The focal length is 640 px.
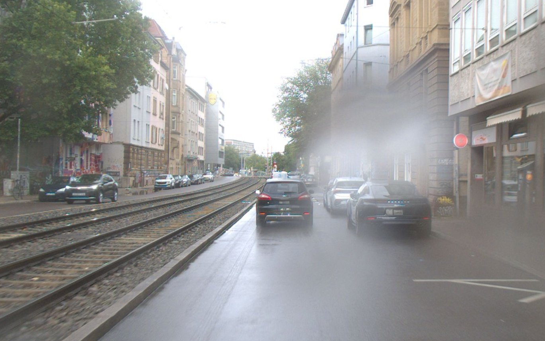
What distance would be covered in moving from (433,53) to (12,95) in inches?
1252

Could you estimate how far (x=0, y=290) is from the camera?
28.7 feet

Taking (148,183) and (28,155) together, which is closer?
(28,155)

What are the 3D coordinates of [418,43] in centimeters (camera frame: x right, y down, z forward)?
(671, -556, 2942)

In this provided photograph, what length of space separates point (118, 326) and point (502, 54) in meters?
14.2

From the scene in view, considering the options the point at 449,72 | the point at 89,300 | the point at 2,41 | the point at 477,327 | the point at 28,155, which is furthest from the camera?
the point at 28,155

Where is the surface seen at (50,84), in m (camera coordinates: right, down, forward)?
(-14.57, -5.35, 43.22)

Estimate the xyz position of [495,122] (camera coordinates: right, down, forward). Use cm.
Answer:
(656, -134, 1865)

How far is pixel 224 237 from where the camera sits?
1635cm

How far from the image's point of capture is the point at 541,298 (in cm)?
795

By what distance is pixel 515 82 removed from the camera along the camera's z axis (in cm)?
1638

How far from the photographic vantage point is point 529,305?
7.63 m

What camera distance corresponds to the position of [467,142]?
22.4 m

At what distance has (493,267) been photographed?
35.5 feet

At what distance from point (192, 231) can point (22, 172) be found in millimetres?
31299

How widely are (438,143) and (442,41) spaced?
12.9 ft

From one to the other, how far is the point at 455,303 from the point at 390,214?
8316mm

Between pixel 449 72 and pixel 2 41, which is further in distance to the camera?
pixel 2 41

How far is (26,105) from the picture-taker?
4668cm

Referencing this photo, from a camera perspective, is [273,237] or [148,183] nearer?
[273,237]

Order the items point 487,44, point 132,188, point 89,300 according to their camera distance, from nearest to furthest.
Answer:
point 89,300
point 487,44
point 132,188

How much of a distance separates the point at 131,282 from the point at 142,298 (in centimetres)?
111

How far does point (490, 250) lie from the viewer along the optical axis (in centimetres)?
1243
